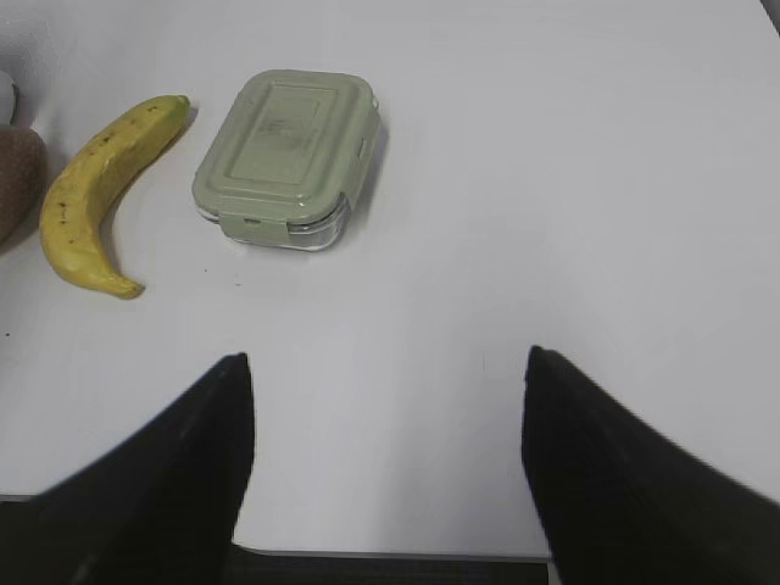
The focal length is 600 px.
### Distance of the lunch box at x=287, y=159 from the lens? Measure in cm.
39.5 cm

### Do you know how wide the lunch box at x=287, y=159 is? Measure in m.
0.108 m

